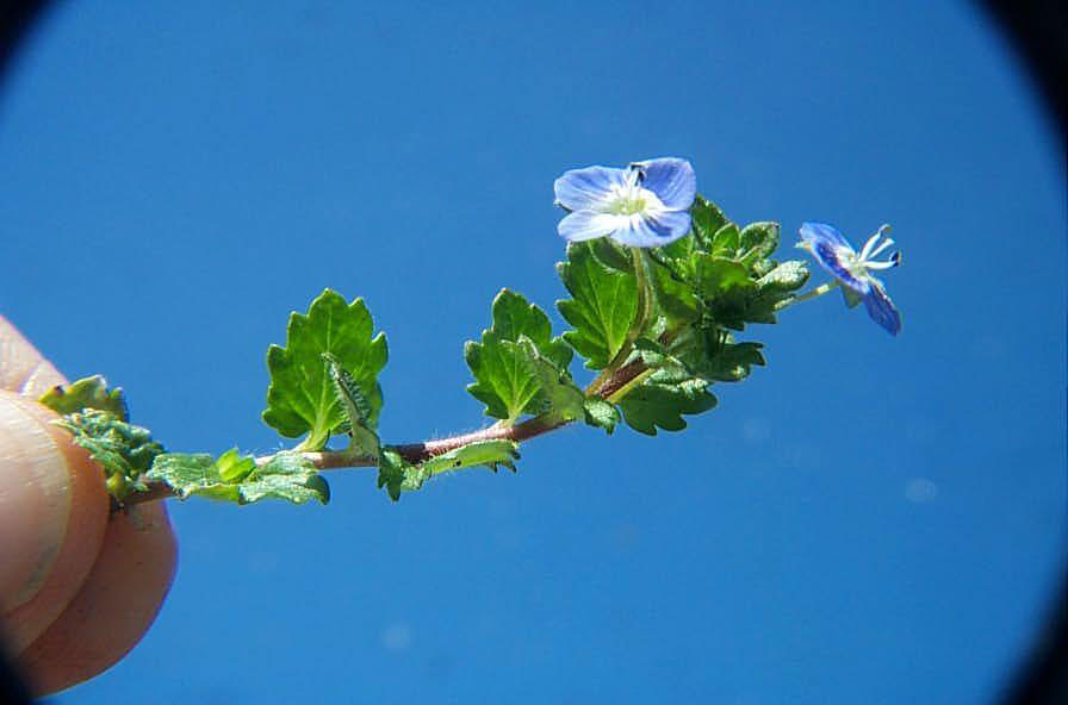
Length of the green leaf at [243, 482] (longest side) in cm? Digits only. 1.3
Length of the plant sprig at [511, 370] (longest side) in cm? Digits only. 6.0
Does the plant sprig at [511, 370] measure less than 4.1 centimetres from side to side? yes
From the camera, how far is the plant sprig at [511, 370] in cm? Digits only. 9.6
